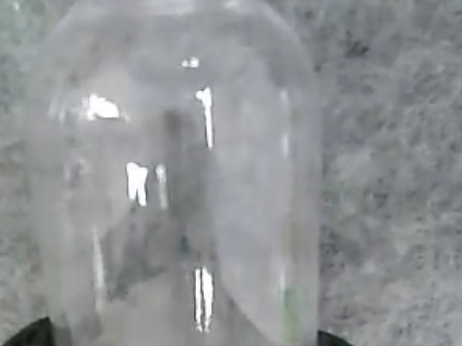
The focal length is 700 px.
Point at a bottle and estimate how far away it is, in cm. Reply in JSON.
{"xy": [176, 144], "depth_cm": 11.4}
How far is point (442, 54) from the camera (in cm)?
12.1
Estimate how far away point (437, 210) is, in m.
0.132
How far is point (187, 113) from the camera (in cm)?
11.3
